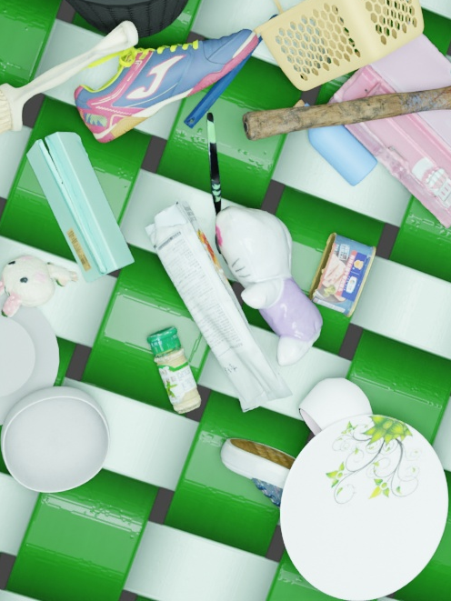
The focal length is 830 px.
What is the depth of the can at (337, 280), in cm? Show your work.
Edges: (353, 240), (329, 308)
True size ≈ 9.6 cm
Apparent size = √((353 - 329)² + (308 - 240)²) = 72 px
Distance from the camera = focal length × true size / apparent size = 830 × 9.6 / 72 = 110.7 cm
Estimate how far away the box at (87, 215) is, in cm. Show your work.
Edges: (48, 135), (109, 274)
True size ≈ 19.2 cm
Apparent size = √((109 - 48)² + (274 - 135)²) = 152 px
Distance from the camera = focal length × true size / apparent size = 830 × 19.2 / 152 = 104.8 cm
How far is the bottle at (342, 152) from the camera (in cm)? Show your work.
Edges: (309, 129), (360, 182)
True size ≈ 9.7 cm
Apparent size = √((360 - 309)² + (182 - 129)²) = 74 px
Distance from the camera = focal length × true size / apparent size = 830 × 9.7 / 74 = 108.8 cm
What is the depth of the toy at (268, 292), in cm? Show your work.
Edges: (229, 206), (302, 358)
True size ≈ 21.2 cm
Apparent size = √((302 - 229)² + (358 - 206)²) = 169 px
Distance from the camera = focal length × true size / apparent size = 830 × 21.2 / 169 = 104.1 cm
